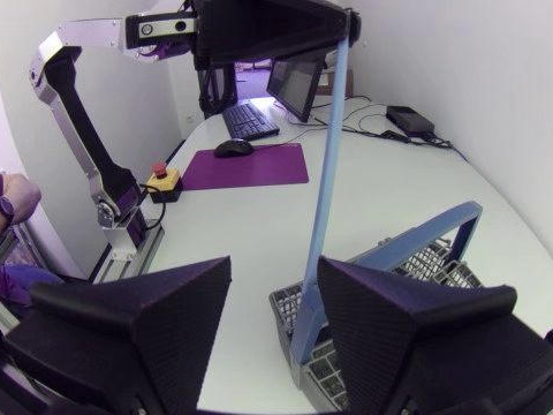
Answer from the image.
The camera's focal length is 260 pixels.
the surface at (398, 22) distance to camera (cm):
97.7
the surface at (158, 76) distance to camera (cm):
220.6
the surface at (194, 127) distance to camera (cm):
283.3
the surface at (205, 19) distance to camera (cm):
11.3
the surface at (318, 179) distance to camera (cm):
65.8
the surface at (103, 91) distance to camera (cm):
145.3
